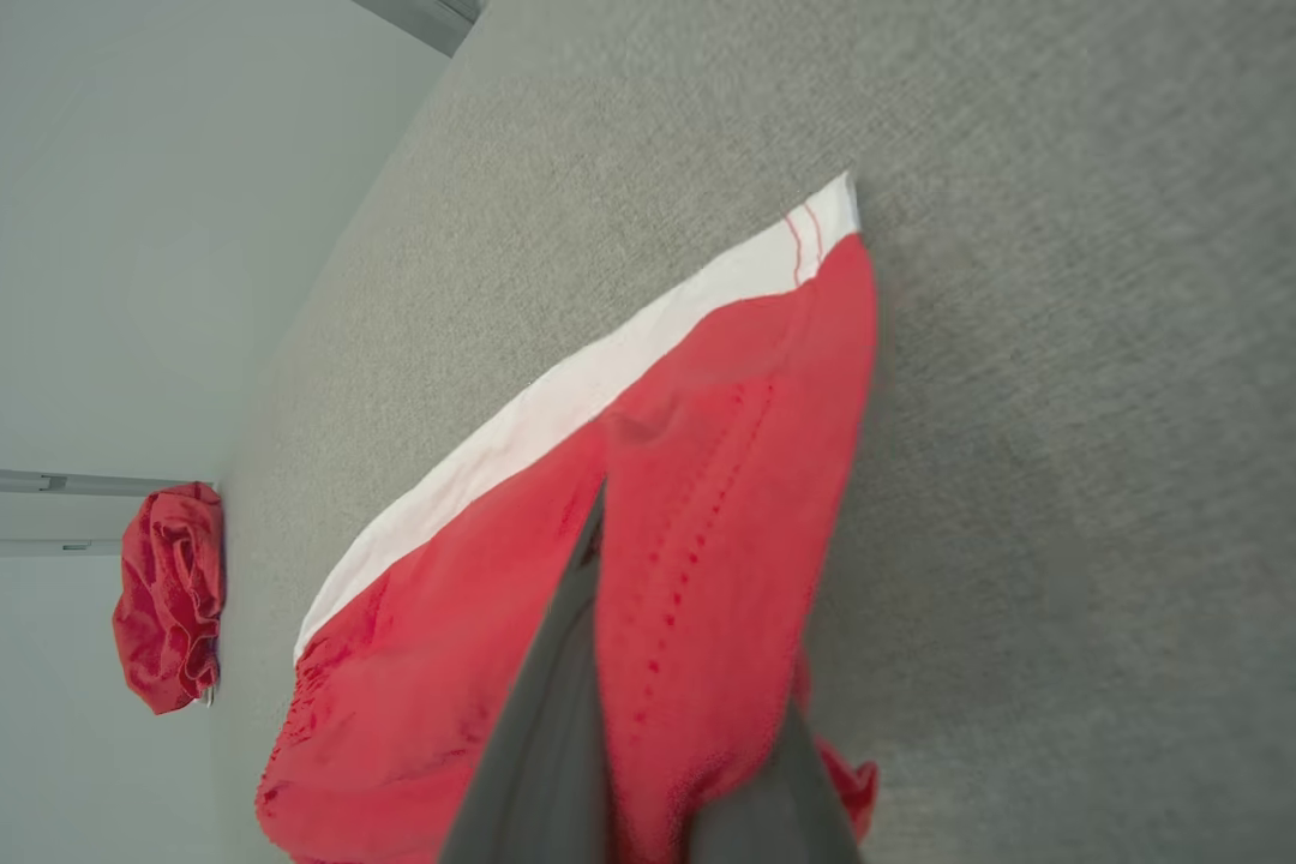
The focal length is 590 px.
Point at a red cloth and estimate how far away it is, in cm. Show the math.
Location: (171, 550)
Opposite edges: (158, 713), (180, 485)
Size in pixels = √((180 − 158)² + (713 − 485)²) = 229 px
Physical size ≈ 20.0 cm
Distance from the camera = focal length × physical size / size in pixels = 590 × 20.0 / 229 = 51.5 cm
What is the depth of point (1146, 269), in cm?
10.2
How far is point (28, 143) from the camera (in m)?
0.535
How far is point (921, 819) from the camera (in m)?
0.124
